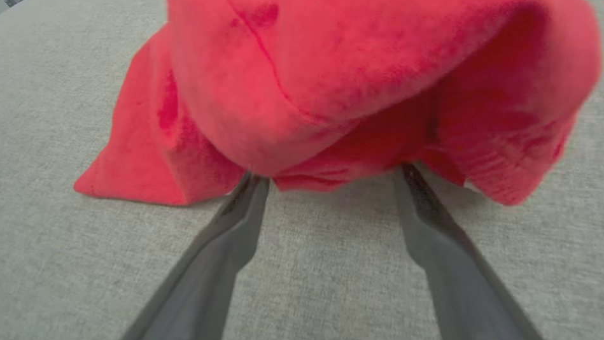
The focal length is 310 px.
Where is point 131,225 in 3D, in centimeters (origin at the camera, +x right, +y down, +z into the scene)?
(-8.5, 2.7, 16.3)

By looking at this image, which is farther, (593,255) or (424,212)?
(593,255)

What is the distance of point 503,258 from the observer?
0.114 metres

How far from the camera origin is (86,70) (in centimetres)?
25.4

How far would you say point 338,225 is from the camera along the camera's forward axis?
136 mm

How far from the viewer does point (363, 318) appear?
11.8 centimetres

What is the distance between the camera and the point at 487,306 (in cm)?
6.2

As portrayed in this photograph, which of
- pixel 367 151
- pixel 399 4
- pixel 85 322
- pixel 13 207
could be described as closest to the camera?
pixel 399 4

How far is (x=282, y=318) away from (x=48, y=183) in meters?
0.168

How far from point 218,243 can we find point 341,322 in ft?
0.212

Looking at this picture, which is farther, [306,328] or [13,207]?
[13,207]

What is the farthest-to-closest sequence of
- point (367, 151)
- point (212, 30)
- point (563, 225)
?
point (563, 225) → point (367, 151) → point (212, 30)

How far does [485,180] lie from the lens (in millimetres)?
83

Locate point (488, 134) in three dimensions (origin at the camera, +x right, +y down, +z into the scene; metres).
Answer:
(0.041, -0.008, 0.066)

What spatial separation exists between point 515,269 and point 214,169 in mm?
124

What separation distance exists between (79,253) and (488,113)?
0.188 m

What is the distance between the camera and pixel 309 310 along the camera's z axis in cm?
12.4

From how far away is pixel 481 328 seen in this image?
0.059 meters

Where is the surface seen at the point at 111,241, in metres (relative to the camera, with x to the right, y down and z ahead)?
(-0.094, 0.035, 0.162)

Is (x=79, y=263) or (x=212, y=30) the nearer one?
(x=212, y=30)

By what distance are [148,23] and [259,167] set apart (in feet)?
0.893

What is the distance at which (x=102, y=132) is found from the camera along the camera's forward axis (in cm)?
20.5

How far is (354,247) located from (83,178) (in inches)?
5.97
